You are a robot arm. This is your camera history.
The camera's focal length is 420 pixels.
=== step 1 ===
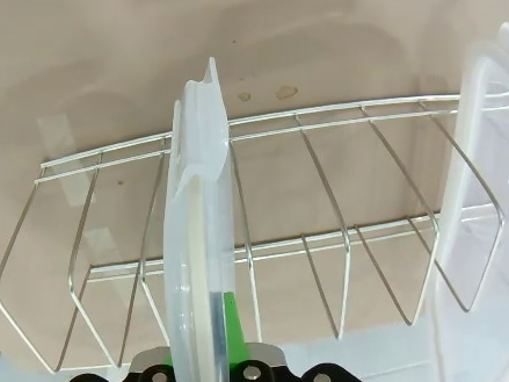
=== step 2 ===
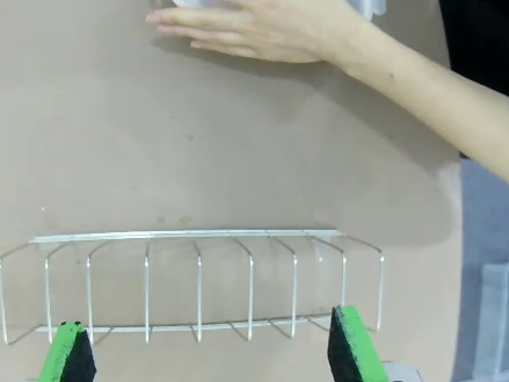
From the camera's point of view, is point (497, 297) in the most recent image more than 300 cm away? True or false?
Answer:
false
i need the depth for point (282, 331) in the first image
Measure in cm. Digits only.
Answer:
33.4
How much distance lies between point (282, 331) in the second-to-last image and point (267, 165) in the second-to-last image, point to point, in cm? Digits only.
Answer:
15.8
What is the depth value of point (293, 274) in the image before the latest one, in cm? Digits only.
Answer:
29.6
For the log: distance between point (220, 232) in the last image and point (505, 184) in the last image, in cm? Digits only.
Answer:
154.2
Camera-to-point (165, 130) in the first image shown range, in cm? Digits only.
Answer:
22.7
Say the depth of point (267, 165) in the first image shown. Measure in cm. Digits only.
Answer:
24.5
